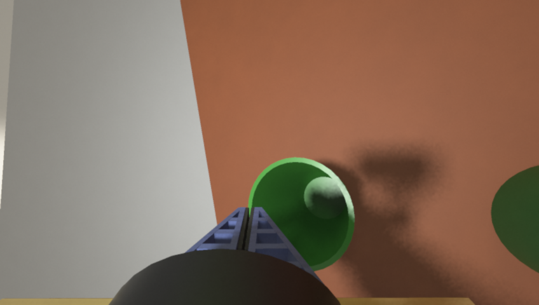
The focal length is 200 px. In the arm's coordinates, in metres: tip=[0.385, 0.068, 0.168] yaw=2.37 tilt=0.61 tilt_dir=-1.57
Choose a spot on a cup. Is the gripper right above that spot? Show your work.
Cup: at (307, 208)
Going straight down, the gripper lands at: (315, 192)
Offset right in the picture ≈ -0.009 m
Offset up in the picture ≈ -0.017 m
Picture right, in the arm's axes = (cos(yaw), sin(yaw)) = (cos(2.37), sin(2.37)) = (-0.717, 0.697)
Picture up, in the arm's axes = (-sin(yaw), cos(yaw)) = (-0.697, -0.717)
Move = offset right · picture right + offset up · picture up = -0.009 · (-0.717, 0.697) + (-0.017) · (-0.697, -0.717) = (0.018, 0.006) m
Goal = tip + move = (0.385, 0.068) + (0.018, 0.006) = (0.403, 0.074) m
Distance to move = √(0.018² + 0.006²) = 0.019 m
Lined up (within 0.02 m)? 0.019 < 0.02, so yes
